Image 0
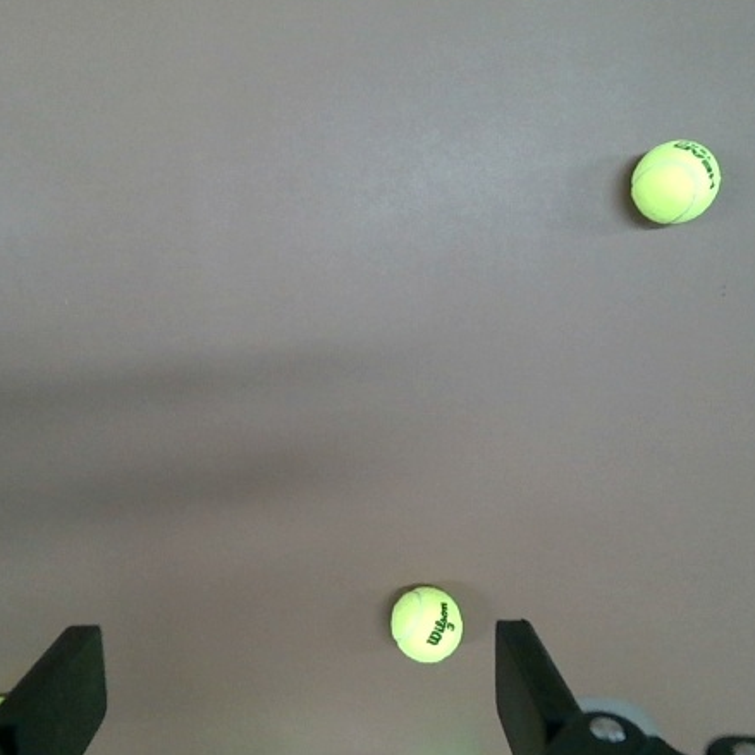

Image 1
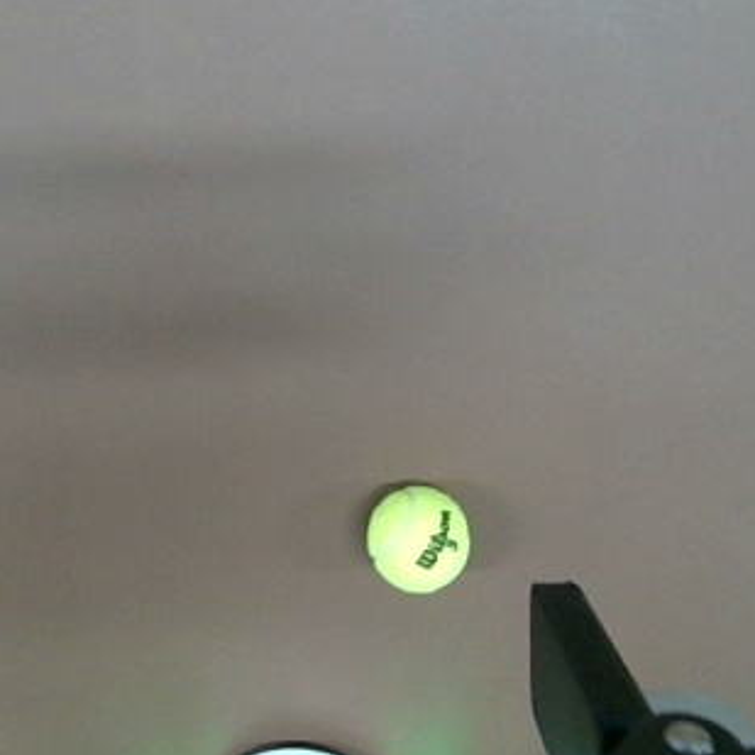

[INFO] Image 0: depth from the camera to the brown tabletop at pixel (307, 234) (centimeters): 59.8
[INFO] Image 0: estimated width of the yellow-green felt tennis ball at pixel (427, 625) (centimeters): 7.0
